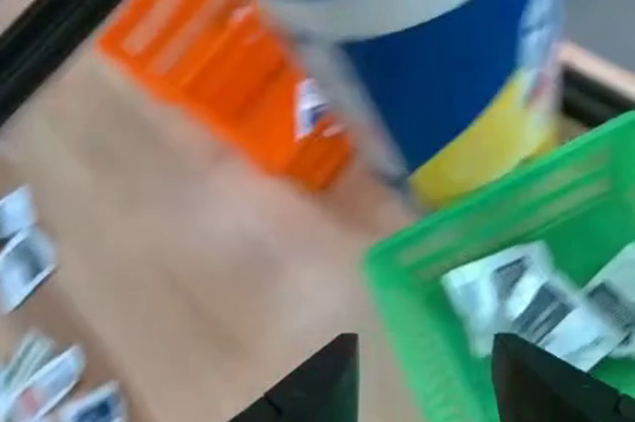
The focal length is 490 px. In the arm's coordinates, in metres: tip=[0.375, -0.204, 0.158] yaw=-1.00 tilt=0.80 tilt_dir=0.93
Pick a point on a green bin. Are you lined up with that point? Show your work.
Green bin: pixel (619, 190)
Spot straight below the gripper: (511, 414)
Gap right in the image ~ 0.070 m
Gap up in the image ~ 0.112 m
Image right, in the arm's axes = (cos(yaw), sin(yaw)) = (cos(-1.00), sin(-1.00)) = (0.540, -0.841)
Image up, in the arm's axes = (-sin(yaw), cos(yaw)) = (0.841, 0.540)
Move = gap right * image right + gap up * image up = 0.070 * (0.540, -0.841) + 0.112 * (0.841, 0.540) = (0.132, 0.002) m
Goal = tip + move = (0.375, -0.204) + (0.132, 0.002) = (0.507, -0.202) m
Length of the move = sqrt(0.132**2 + 0.002**2) = 0.132 m
Lined up (within 0.02 m)? 0.132 >= 0.02, so no
